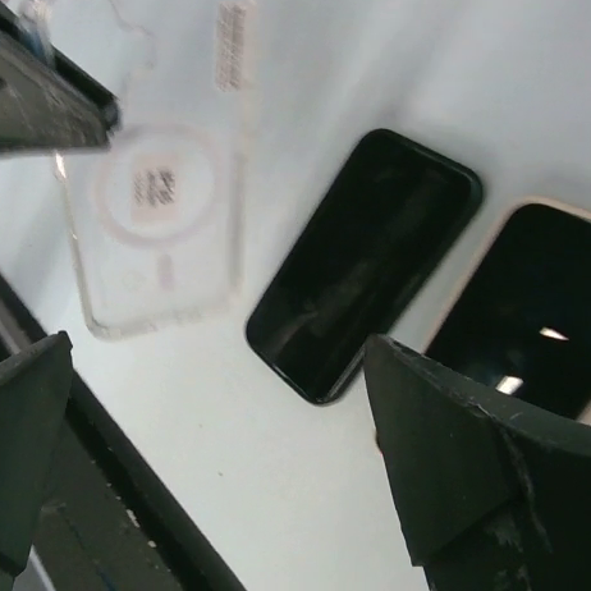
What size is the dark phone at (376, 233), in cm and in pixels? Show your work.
Actual size ≈ 15.0 cm
Endpoints: (277, 372), (434, 152)
Apparent size = √((434 − 277)² + (372 − 152)²) = 270 px
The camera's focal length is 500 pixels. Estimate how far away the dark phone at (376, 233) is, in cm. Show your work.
Depth = focal length × actual size ÷ apparent size = 500 × 15.0 ÷ 270 = 27.8 cm
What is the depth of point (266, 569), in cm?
31.1
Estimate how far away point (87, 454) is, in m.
0.415
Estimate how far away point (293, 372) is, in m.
0.298
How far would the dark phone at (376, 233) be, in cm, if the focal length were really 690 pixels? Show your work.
Depth = focal length × actual size ÷ apparent size = 690 × 15.0 ÷ 270 = 38.3 cm
